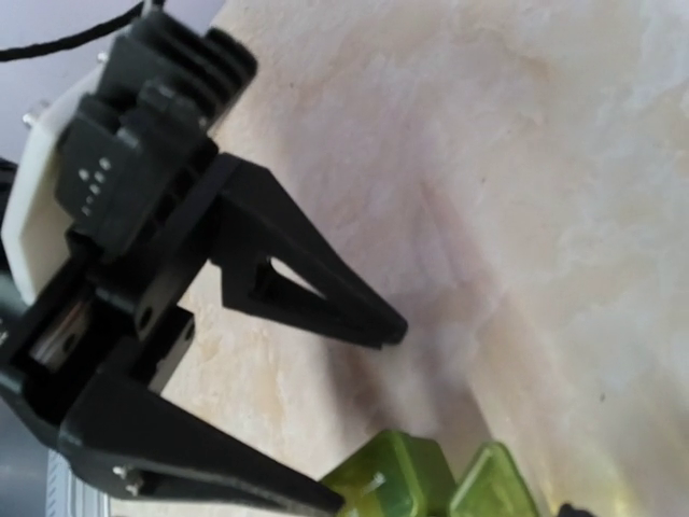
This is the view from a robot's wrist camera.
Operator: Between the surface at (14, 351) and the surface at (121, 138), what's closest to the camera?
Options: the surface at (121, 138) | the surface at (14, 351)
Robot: the surface at (121, 138)
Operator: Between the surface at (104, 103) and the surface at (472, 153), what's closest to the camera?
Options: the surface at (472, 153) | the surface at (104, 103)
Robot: the surface at (104, 103)
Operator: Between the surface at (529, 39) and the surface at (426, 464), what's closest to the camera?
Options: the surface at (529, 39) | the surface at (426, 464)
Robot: the surface at (426, 464)
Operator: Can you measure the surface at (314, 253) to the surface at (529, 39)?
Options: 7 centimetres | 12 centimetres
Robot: 12 centimetres
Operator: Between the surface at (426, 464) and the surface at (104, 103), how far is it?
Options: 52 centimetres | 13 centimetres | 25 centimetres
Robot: 13 centimetres
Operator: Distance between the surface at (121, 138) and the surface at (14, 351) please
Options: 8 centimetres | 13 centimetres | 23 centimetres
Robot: 8 centimetres
